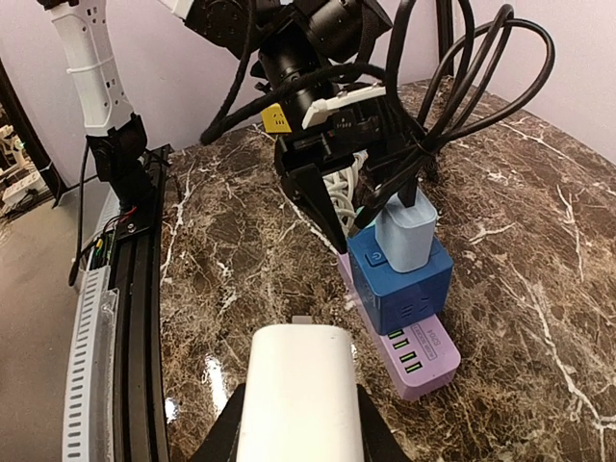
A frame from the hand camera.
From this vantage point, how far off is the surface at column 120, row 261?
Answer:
Seen from the camera, the surface at column 120, row 261 lies at a depth of 0.412 meters.
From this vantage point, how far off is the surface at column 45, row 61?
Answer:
Seen from the camera, the surface at column 45, row 61 lies at a depth of 0.473 meters.
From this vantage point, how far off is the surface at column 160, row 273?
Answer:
Seen from the camera, the surface at column 160, row 273 lies at a depth of 0.382 meters.
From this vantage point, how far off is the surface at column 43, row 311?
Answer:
Seen from the camera, the surface at column 43, row 311 lies at a depth of 0.364 meters.
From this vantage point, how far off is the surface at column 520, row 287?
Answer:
Seen from the camera, the surface at column 520, row 287 lies at a depth of 0.269 meters.
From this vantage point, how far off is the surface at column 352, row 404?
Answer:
Seen from the camera, the surface at column 352, row 404 lies at a depth of 0.066 meters.
